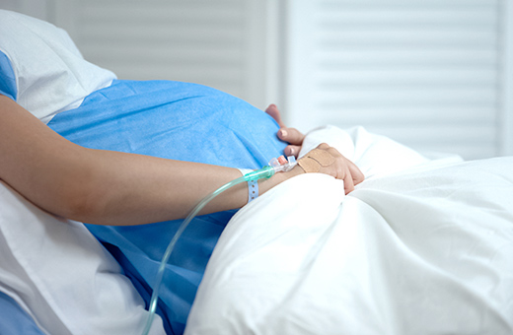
range the tube connector at (x=272, y=168) to pixel (x=27, y=167) (centimetres) = 24
camera depth of the medical tape on hand (centimetres) = 51
camera range to the tube connector (centimetres) = 48
distance from camera to pixel (x=60, y=255) (centimetres) = 41
